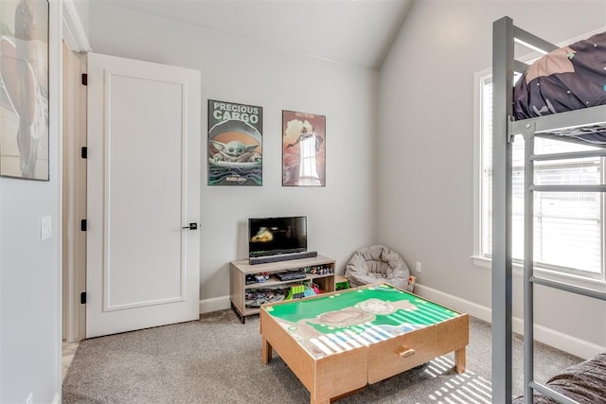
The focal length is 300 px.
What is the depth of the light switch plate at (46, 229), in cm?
147.9
